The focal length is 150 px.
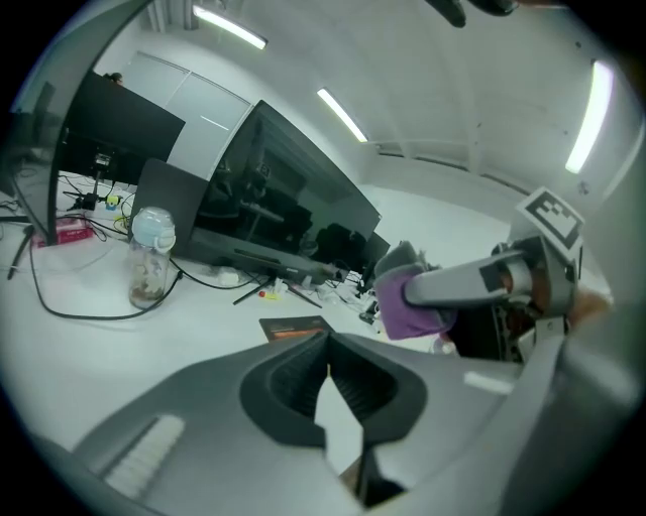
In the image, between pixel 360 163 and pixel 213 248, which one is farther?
pixel 360 163

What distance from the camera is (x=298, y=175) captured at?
0.370 m

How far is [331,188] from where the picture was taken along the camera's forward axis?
45.1 cm

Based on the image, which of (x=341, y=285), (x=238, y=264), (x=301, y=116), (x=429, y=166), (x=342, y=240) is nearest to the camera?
(x=238, y=264)

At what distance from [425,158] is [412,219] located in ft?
5.602

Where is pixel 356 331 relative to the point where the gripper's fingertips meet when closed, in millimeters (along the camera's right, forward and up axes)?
(108, 431, -228)

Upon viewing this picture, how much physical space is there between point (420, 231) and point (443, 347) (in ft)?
8.469

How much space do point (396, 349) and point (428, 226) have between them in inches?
122.65

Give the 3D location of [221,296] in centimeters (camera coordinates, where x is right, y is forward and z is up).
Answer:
(-27.7, 35.1, -10.5)

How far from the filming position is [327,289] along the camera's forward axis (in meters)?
0.815

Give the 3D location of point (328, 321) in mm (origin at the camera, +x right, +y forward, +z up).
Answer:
(8, 516, -230)

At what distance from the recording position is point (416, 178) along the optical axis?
9.510 ft

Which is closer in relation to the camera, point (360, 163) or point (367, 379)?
point (367, 379)

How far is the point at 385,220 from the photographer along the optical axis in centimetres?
306.4

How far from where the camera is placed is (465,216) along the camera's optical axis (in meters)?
2.116

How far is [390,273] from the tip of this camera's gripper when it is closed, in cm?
7.1

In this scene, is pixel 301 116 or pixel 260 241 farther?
pixel 301 116

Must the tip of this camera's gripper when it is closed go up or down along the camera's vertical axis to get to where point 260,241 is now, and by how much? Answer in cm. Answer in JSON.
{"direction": "up", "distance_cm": 9.7}

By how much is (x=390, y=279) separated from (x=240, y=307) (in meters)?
0.377

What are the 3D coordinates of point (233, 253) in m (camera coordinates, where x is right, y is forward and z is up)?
(-0.238, 0.357, 0.010)

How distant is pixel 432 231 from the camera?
2.427 meters

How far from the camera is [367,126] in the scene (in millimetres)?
2751

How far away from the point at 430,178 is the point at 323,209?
11.540 feet

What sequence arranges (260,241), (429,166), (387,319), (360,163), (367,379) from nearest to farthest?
(367,379)
(387,319)
(260,241)
(429,166)
(360,163)

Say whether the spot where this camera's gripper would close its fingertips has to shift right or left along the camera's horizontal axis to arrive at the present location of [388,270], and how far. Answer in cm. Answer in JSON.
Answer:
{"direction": "right", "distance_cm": 5.3}

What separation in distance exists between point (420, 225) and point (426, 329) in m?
3.081

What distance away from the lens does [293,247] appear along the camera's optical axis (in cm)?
46.6
